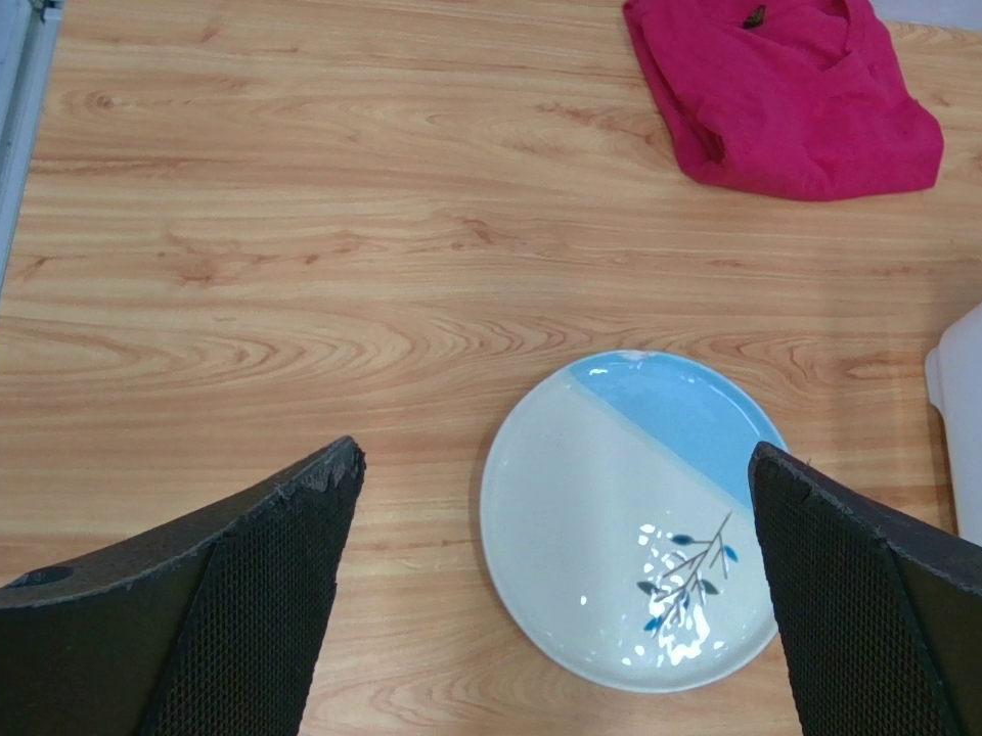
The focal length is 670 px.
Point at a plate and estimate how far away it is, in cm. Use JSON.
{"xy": [622, 550], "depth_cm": 40.4}
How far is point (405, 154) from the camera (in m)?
0.475
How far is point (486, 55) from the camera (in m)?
0.515
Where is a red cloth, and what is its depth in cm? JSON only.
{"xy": [799, 124], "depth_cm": 50.0}
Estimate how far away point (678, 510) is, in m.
0.419
